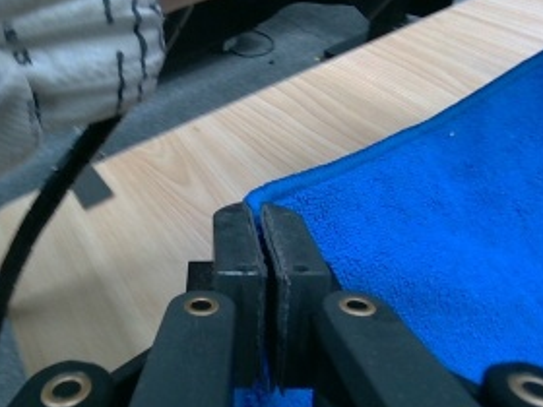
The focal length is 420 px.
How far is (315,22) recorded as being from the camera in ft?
5.881

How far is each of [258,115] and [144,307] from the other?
0.579 ft

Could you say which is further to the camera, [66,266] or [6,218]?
[6,218]

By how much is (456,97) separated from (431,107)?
2.5 centimetres

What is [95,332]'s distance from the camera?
0.200m

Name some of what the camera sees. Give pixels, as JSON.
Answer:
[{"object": "blue cloth", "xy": [485, 219]}]

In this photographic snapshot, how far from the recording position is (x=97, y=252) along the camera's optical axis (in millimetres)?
234

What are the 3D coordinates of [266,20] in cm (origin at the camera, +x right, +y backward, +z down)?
(-2.6, -181.4, -77.9)

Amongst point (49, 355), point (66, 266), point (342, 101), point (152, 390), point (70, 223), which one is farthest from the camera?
point (342, 101)

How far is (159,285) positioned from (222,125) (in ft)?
0.476

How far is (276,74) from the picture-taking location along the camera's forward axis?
152.6cm

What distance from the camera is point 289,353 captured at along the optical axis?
0.077m

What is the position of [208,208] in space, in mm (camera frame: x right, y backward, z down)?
(-40, -259, 3)

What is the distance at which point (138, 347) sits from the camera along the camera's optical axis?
195 mm

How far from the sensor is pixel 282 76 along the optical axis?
1.518 meters

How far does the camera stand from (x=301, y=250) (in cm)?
8.6

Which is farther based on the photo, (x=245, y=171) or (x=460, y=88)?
(x=460, y=88)
